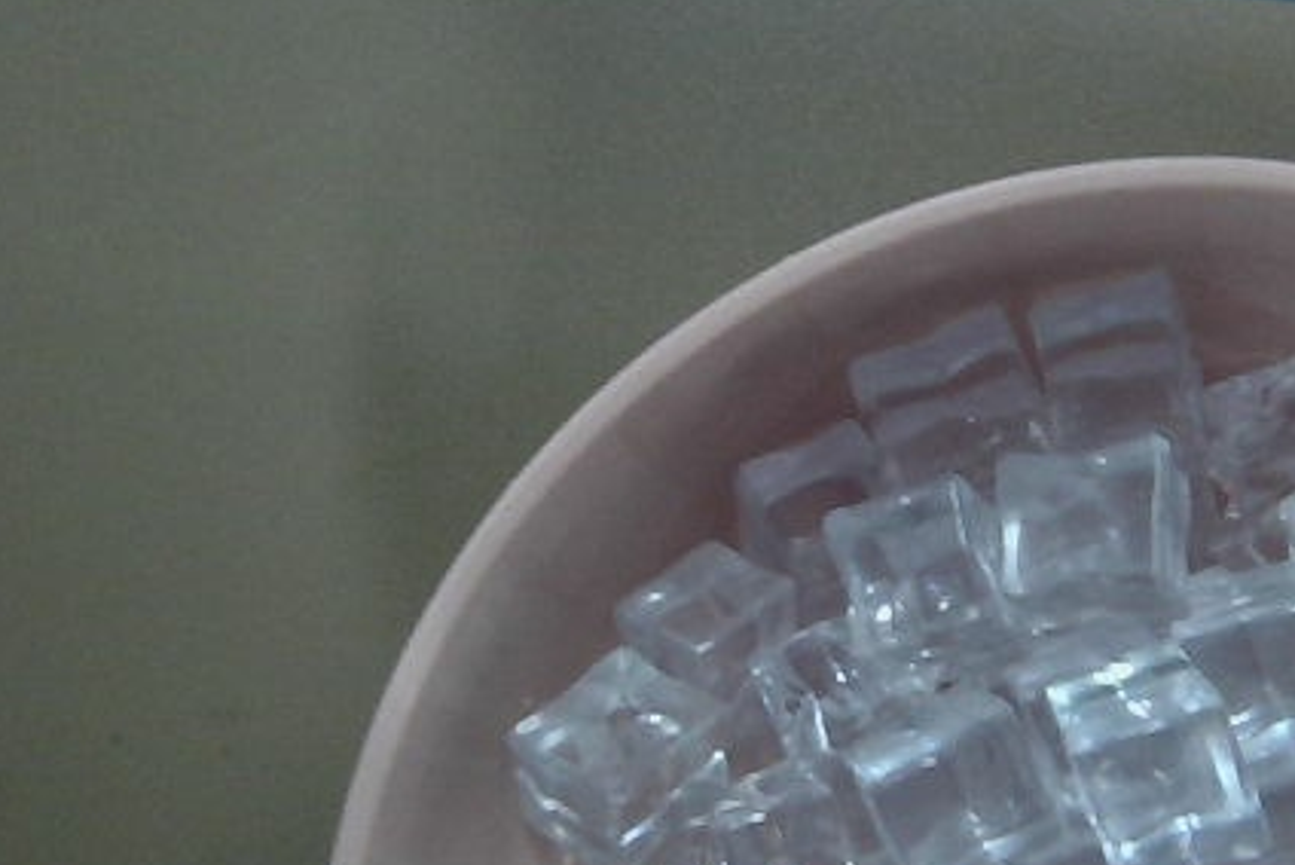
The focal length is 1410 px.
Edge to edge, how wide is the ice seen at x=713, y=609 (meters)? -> 0.021m
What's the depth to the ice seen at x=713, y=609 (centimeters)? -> 21.7cm
